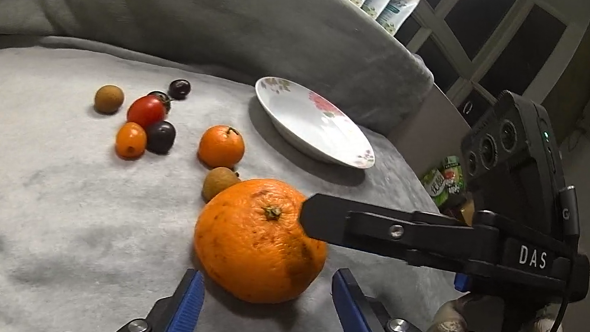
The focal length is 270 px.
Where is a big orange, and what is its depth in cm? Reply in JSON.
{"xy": [253, 246], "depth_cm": 12.1}
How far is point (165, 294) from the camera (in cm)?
12.8
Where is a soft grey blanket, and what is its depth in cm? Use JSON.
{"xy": [51, 234], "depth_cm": 11.1}
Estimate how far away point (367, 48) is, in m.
0.367
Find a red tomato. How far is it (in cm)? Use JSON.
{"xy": [147, 111], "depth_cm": 18.7}
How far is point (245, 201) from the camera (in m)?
0.132
